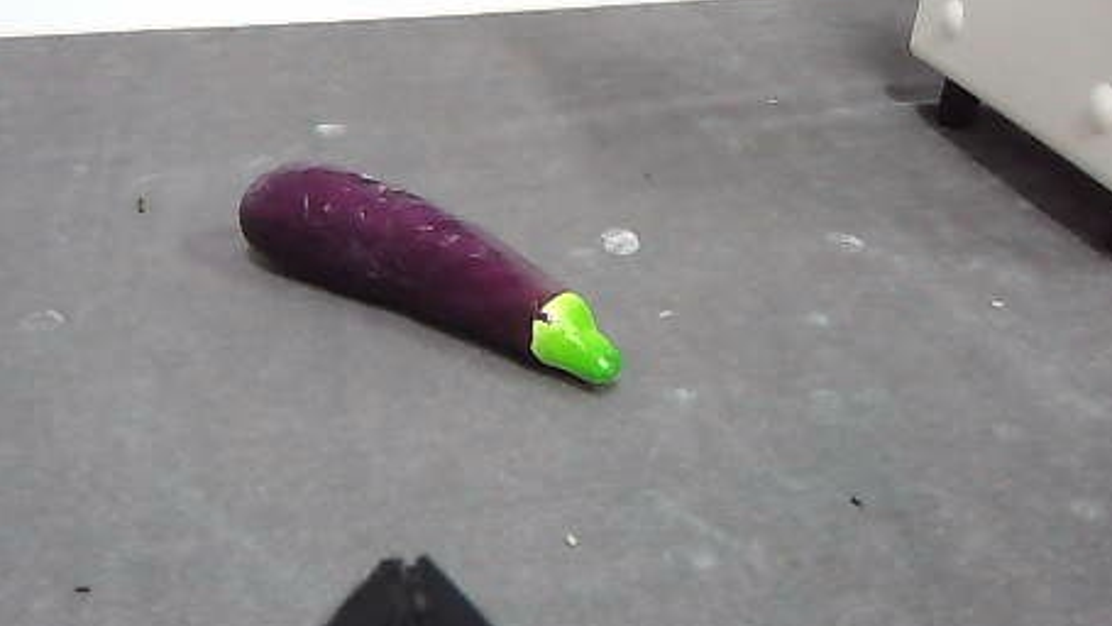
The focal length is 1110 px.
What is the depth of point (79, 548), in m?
0.306
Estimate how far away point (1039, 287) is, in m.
0.414
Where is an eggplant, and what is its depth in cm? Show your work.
Location: (345, 233)
Edges: (419, 316), (456, 215)
Apparent size = sqrt((456 - 419)^2 + (316 - 215)^2) = 108 px
Physical size: about 3.8 cm
Depth = focal length * physical size / apparent size = 1110 * 3.8 / 108 = 39.1 cm
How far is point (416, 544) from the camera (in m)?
0.304
